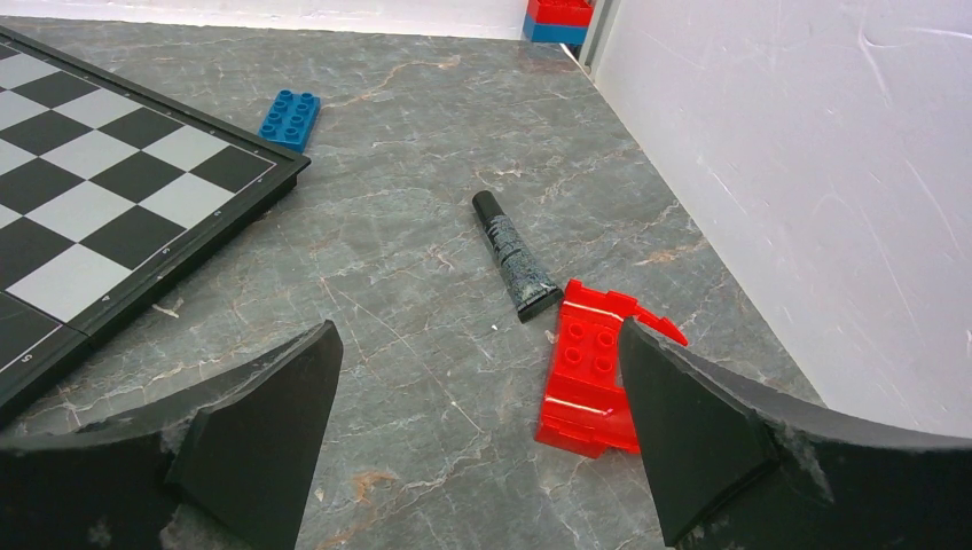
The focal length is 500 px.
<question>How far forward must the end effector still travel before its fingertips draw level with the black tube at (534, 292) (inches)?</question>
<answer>3.6 inches or so.</answer>
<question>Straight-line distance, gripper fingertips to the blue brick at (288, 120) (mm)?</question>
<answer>Roughly 287 millimetres.</answer>
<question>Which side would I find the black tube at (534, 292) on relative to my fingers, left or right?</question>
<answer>Right.</answer>
